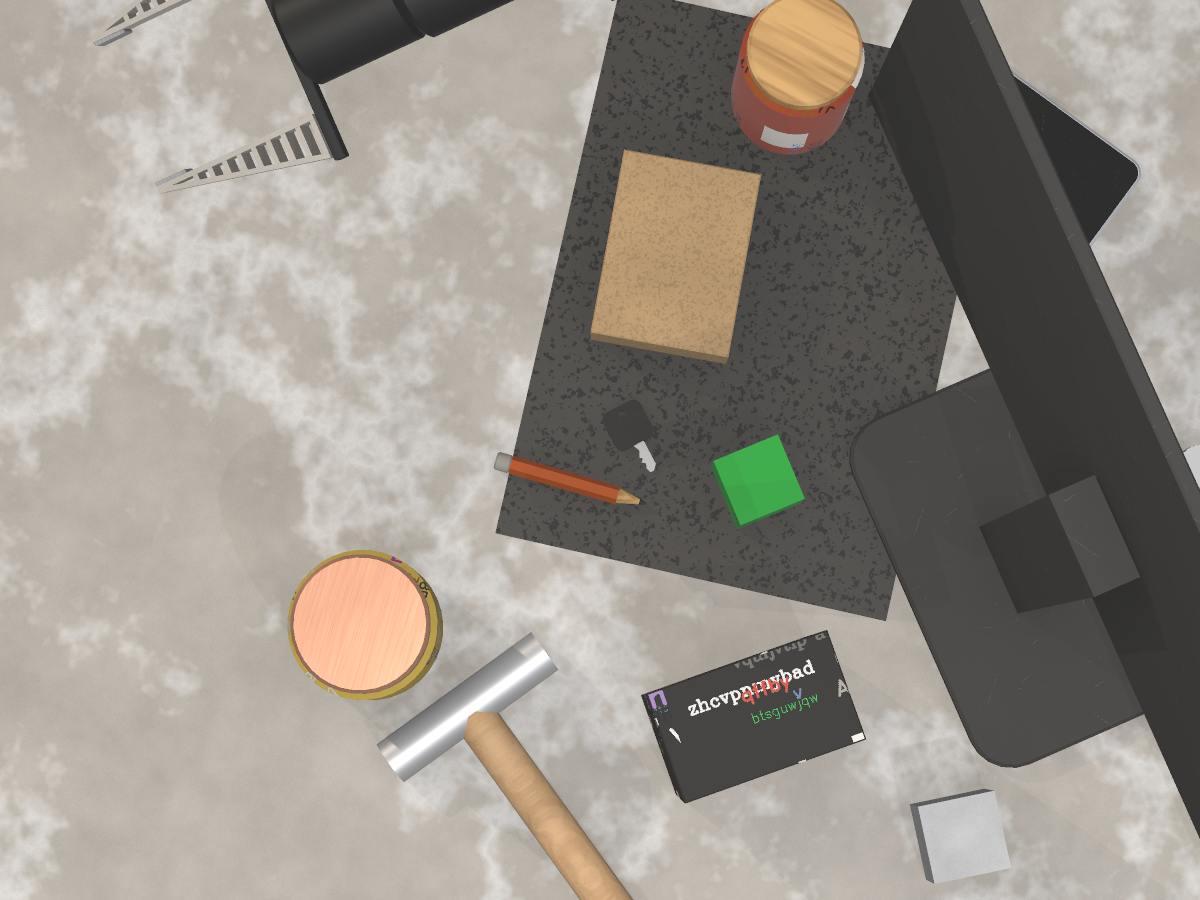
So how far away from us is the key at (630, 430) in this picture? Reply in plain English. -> Its depth is about 1.79 m.
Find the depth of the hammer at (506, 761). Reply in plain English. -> About 1.76 m.
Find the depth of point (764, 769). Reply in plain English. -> 1.61 m from the camera.
